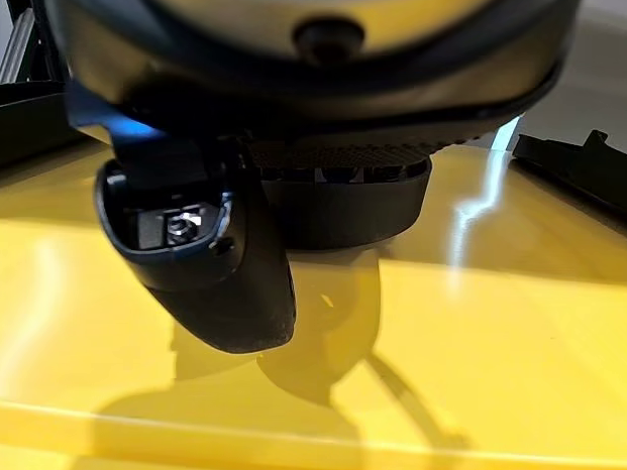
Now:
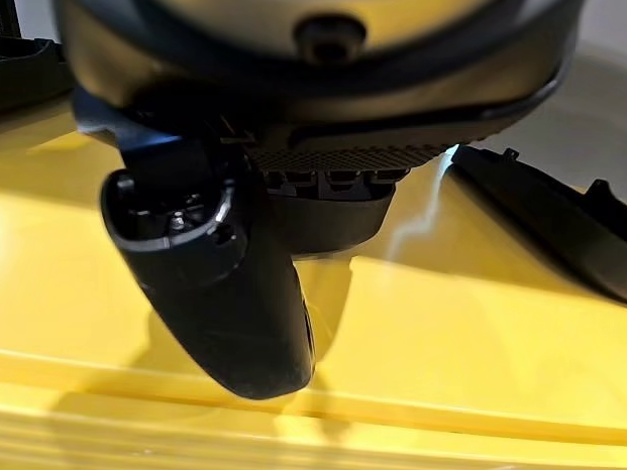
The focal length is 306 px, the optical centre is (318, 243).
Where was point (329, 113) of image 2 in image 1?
on the gripper
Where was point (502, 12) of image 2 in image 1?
on the gripper
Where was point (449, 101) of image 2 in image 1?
on the gripper
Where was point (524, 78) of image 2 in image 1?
on the gripper
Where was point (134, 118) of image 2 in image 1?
on the gripper
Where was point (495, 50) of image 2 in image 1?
on the gripper
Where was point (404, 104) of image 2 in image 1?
on the gripper
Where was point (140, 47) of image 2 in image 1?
on the gripper
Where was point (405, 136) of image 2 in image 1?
on the gripper
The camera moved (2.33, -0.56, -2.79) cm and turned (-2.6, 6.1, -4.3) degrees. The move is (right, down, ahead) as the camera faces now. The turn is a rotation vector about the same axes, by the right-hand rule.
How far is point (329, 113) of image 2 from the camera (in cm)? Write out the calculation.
In image 1: it moves with the camera, so can't triangulate
Depth by eye ≈ 5.5 cm
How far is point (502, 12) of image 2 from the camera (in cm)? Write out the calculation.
In image 1: it moves with the camera, so can't triangulate
Depth by eye ≈ 4.3 cm
